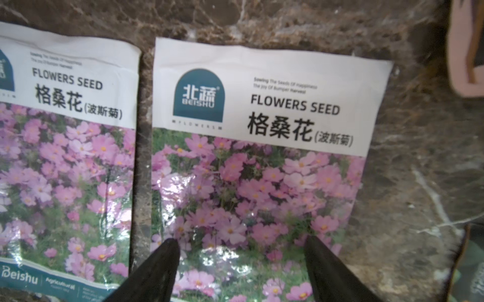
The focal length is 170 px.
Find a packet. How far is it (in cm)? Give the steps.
Position in the image: (264, 121)
Edge pixels: (152, 167), (359, 186)
Span in the image = √((359 − 152)² + (186 − 167)²) = 208 px
Real span ≈ 11.5 cm
Depth = focal length × real span ÷ span in the image = 170 × 11.5 ÷ 208 = 9.4 cm
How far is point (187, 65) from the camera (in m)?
0.09
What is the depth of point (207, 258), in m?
0.10
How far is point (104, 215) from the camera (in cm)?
10.7
